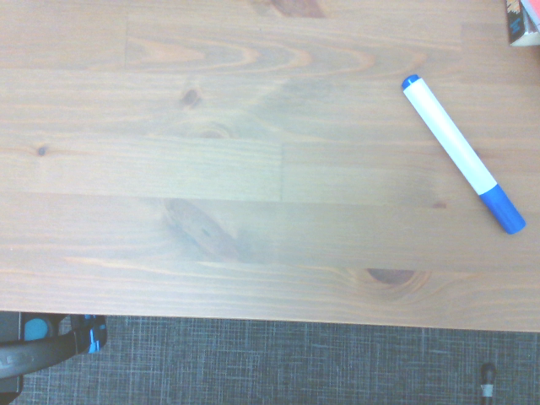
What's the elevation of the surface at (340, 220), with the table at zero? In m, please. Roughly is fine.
~0.00 meters.

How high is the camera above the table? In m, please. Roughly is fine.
~0.37 meters.

